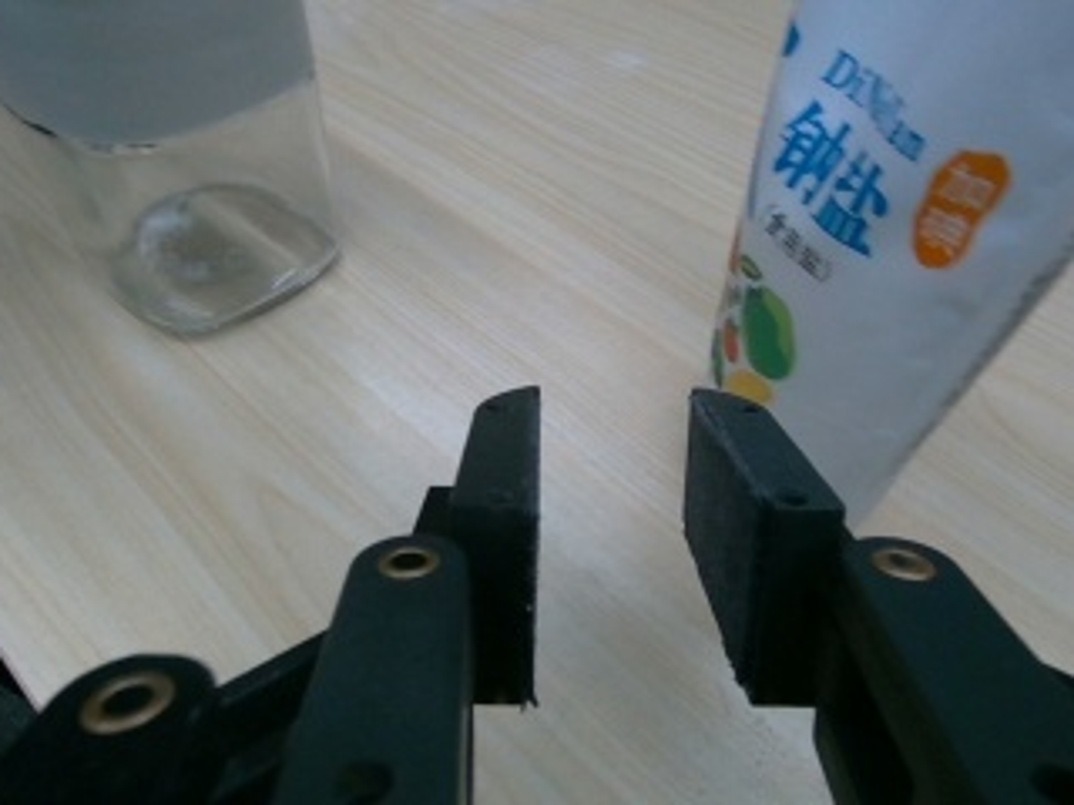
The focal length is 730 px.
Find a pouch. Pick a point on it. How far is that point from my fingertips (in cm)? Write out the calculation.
Where the fingertips would meet: pixel (610, 444), depth ≈ 11.2 cm
Pouch: pixel (917, 216), depth ≈ 10.9 cm
Forward = object depth - fingertip depth = 10.9 - 11.2 = -0.3 cm
Right of the fingertips ≈ 4.6 cm
Down from the fingertips ≈ -3.4 cm
Distance = √(forward² + right² + down²) = √((-0.3)² + 4.6² + (-3.4)²) = 5.7 cm
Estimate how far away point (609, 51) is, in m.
0.373
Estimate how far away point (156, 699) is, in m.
0.059
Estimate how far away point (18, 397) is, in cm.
20.5
